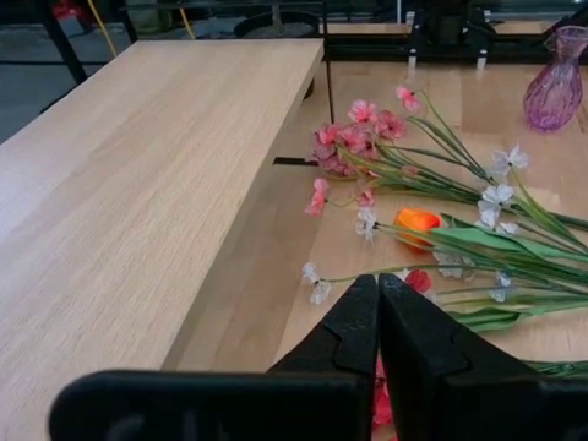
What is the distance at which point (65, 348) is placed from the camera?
156 millimetres

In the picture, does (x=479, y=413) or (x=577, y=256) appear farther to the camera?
(x=577, y=256)

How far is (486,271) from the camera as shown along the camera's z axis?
0.325m

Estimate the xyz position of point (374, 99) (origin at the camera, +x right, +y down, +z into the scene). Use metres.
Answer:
(0.117, -0.176, 0.571)

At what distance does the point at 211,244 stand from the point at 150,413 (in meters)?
0.153

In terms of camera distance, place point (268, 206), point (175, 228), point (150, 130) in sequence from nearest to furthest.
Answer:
point (175, 228), point (150, 130), point (268, 206)

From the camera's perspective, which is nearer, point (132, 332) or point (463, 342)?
point (463, 342)

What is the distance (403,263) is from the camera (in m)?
0.349

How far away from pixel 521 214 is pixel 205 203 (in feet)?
0.999

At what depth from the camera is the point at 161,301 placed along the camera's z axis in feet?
0.548

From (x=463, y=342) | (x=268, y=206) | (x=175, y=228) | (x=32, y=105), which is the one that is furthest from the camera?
(x=32, y=105)

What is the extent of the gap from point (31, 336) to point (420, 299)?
155 millimetres

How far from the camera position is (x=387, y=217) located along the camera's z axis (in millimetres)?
394

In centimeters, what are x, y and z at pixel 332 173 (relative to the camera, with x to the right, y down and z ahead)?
(4.5, -5.4, 45.6)

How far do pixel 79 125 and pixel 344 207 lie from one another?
24.4 cm

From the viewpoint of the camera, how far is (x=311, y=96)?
23.69 inches

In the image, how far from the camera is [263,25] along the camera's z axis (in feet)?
1.893

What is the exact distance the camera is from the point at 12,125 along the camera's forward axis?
2.465m

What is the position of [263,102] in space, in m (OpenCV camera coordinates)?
(-0.021, -0.085, 0.287)

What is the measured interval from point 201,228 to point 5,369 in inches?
3.59

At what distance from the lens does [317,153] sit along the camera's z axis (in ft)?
1.462

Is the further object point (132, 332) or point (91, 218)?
point (91, 218)

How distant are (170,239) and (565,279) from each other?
0.308 m
